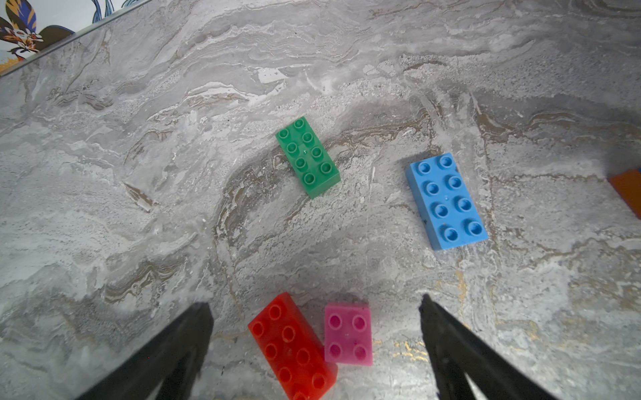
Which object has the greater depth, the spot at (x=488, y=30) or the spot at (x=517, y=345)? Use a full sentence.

Comparing the spot at (x=488, y=30) with the spot at (x=517, y=345), the object at greater depth is the spot at (x=488, y=30).

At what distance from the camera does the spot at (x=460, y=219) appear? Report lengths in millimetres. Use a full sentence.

From the lens, the spot at (x=460, y=219) is about 160 millimetres away.

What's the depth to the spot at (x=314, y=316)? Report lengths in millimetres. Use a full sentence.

The image puts the spot at (x=314, y=316) at a depth of 176 millimetres.

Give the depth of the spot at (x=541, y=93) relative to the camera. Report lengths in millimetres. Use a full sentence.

The spot at (x=541, y=93) lies at roughly 191 millimetres from the camera.

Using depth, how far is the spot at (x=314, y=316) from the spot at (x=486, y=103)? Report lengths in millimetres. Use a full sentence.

As the crow flies, the spot at (x=314, y=316) to the spot at (x=486, y=103) is 225 millimetres.

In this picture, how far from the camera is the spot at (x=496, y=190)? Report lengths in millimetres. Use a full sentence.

The camera depth at the spot at (x=496, y=190) is 177 millimetres.

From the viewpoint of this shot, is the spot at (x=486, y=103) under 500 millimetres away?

yes

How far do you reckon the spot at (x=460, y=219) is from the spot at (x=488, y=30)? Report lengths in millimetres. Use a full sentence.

The direct distance between the spot at (x=460, y=219) and the spot at (x=488, y=30) works out to 187 millimetres.

